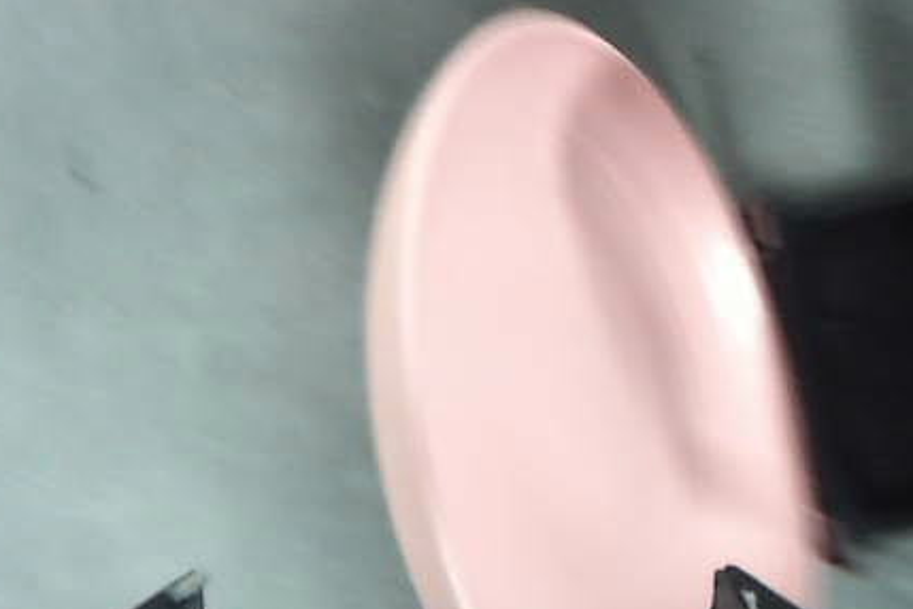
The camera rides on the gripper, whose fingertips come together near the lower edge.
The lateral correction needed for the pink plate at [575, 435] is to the right.
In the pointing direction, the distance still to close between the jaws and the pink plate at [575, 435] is 14 cm.
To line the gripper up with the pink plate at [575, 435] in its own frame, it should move 3 cm to the right and 4 cm down.
